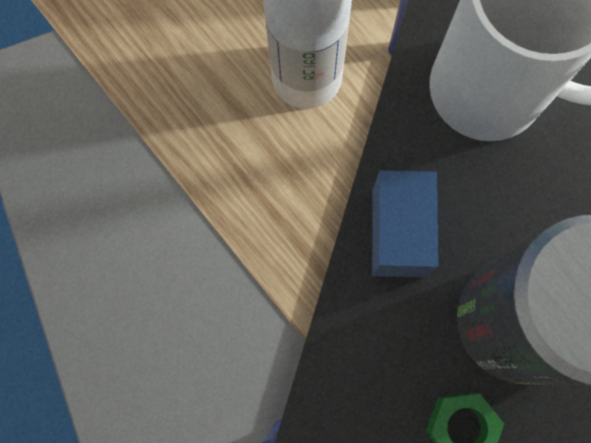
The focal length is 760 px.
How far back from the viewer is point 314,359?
1.328 ft

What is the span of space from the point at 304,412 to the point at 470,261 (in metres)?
0.12

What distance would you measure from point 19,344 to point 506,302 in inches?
49.77

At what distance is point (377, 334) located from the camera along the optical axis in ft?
1.33

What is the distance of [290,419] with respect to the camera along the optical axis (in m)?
0.40

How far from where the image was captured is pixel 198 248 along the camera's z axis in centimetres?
61.4

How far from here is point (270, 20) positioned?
1.655 feet

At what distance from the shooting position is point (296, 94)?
60.5 centimetres

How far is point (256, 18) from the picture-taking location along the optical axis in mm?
652

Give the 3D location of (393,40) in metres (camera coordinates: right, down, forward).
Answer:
(0.080, -0.149, 0.619)

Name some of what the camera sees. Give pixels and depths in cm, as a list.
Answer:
- can (568, 306): 28.7 cm
- mug (540, 16): 39.9 cm
- block (404, 224): 37.7 cm

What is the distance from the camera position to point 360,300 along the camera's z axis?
41.1 cm

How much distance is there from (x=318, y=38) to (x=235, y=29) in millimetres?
167

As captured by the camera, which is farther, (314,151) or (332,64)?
(314,151)

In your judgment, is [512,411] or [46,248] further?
[46,248]

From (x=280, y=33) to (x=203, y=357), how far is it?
257mm

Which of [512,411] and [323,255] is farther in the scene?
[323,255]

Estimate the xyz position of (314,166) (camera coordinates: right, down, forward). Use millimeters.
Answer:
(16, -46, 625)
